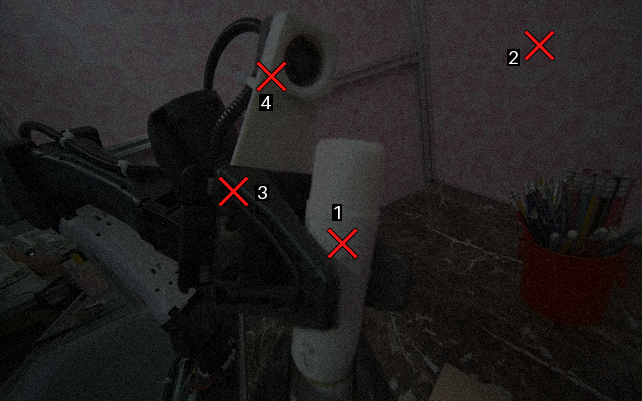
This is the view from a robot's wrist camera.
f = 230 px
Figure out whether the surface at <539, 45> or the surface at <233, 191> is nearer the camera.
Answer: the surface at <233, 191>
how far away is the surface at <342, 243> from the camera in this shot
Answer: approx. 6.9 centimeters
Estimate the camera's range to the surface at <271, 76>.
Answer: approx. 10.9 centimeters
